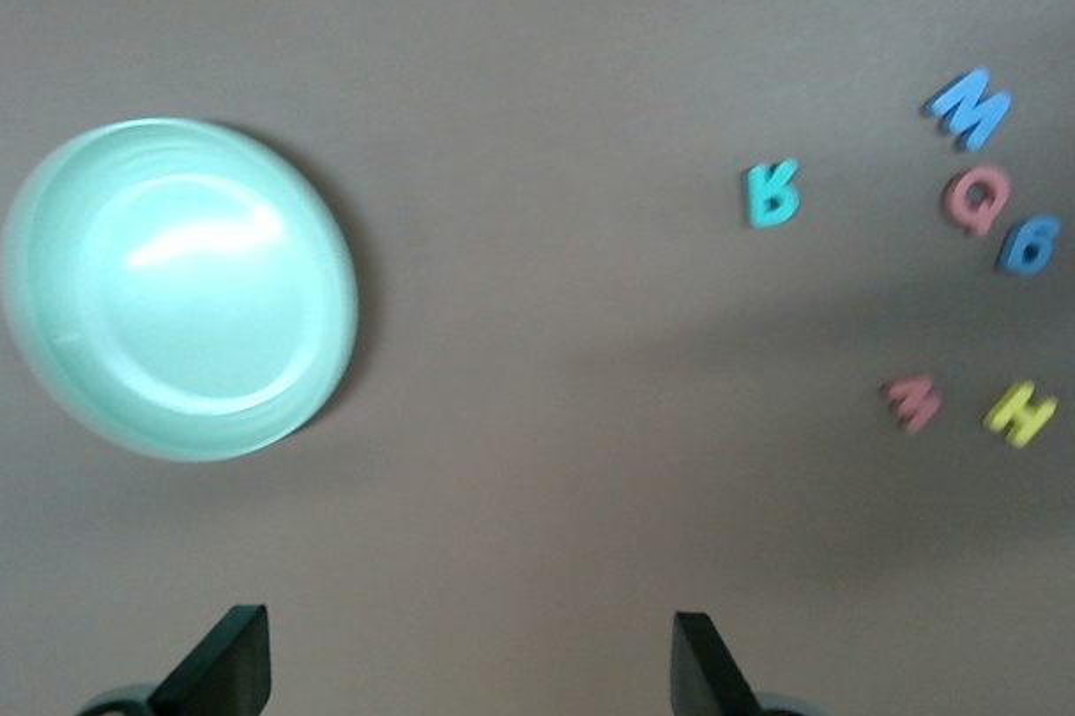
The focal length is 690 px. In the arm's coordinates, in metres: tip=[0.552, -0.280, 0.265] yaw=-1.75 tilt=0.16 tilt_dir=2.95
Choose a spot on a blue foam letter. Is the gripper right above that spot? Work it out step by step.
Blue foam letter: pixel (770, 193)
Spot straight below the gripper: (498, 375)
Error right in the picture ≈ 0.161 m
Error up in the picture ≈ 0.108 m
Picture right, in the arm's axes = (cos(yaw), sin(yaw)) = (cos(-1.75), sin(-1.75)) = (-0.178, -0.984)
Picture up, in the arm's axes = (-sin(yaw), cos(yaw)) = (0.984, -0.178)
Move = error right × picture right + error up × picture up = 0.161 × (-0.178, -0.984) + 0.108 × (0.984, -0.178) = (0.078, -0.178) m
Target = tip + move = (0.552, -0.280) + (0.078, -0.178) = (0.630, -0.458) m
Length of the move = √(0.078² + (-0.178)²) = 0.194 m
Lined up (within 0.02 m)? 0.194 ≥ 0.02, so no
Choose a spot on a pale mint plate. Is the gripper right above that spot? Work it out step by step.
Pale mint plate: pixel (181, 281)
Spot straight below the gripper: (498, 375)
Error right in the picture ≈ -0.191 m
Error up in the picture ≈ 0.062 m
Picture right, in the arm's axes = (cos(yaw), sin(yaw)) = (cos(-1.75), sin(-1.75)) = (-0.178, -0.984)
Picture up, in the arm's axes = (-sin(yaw), cos(yaw)) = (0.984, -0.178)
Move = error right × picture right + error up × picture up = -0.191 × (-0.178, -0.984) + 0.062 × (0.984, -0.178) = (0.095, 0.177) m
Target = tip + move = (0.552, -0.280) + (0.095, 0.177) = (0.647, -0.103) m
Length of the move = √(0.095² + 0.177²) = 0.201 m
Lined up (within 0.02 m)? 0.201 ≥ 0.02, so no
